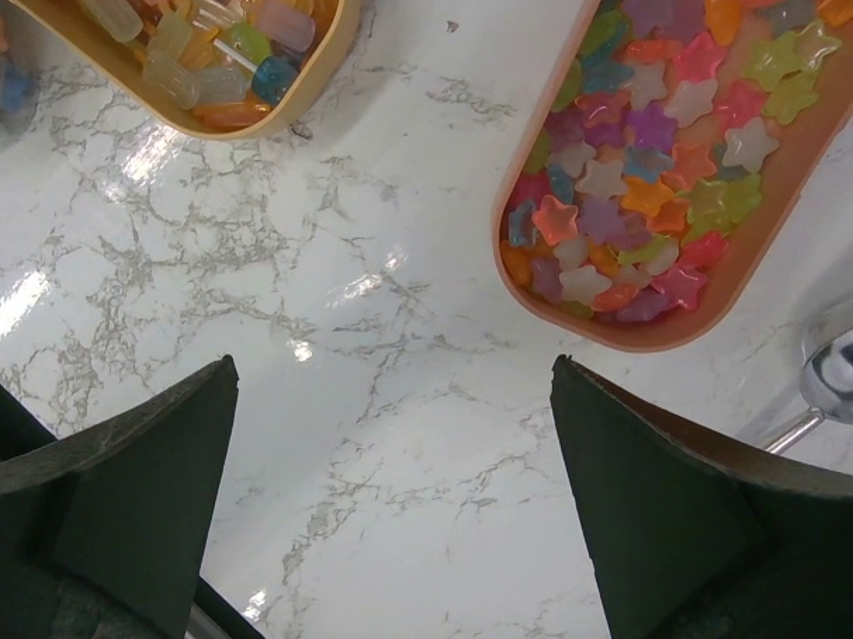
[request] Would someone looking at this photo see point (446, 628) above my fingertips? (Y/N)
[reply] N
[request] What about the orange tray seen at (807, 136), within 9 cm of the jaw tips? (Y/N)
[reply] N
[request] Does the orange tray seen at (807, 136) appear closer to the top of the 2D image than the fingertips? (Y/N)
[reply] Y
